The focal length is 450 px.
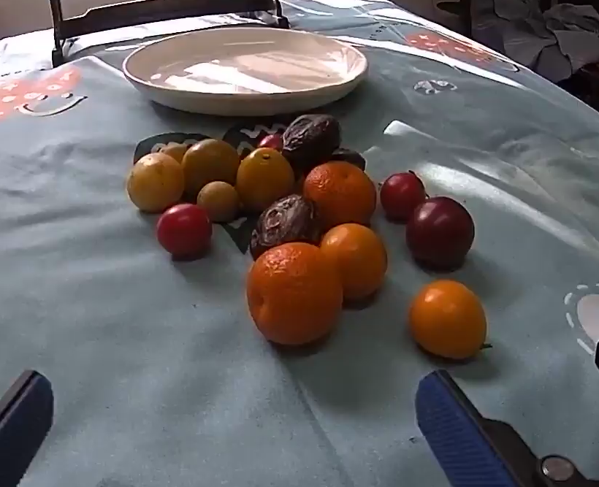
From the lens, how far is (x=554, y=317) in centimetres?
21.2

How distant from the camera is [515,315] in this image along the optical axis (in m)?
0.217

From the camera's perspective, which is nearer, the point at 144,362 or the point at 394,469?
the point at 394,469

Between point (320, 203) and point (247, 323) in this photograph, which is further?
point (320, 203)

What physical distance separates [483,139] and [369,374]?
0.896ft

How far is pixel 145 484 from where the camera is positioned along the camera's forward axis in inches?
5.54

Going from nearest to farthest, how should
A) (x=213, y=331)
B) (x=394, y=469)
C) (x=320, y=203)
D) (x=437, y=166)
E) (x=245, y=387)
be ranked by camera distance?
1. (x=394, y=469)
2. (x=245, y=387)
3. (x=213, y=331)
4. (x=320, y=203)
5. (x=437, y=166)

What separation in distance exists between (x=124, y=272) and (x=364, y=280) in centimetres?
12.9

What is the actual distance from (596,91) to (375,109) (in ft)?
2.917

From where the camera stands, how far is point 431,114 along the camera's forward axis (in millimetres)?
411

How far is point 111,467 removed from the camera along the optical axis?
0.145m

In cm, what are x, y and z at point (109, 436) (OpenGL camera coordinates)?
(-7.5, -7.9, -15.8)

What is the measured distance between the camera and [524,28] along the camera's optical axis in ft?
3.527

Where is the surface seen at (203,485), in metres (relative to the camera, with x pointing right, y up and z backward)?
(-0.032, -0.088, -0.142)

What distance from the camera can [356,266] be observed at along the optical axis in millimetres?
212

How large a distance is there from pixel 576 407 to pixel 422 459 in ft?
0.261

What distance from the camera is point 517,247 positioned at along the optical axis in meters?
0.260
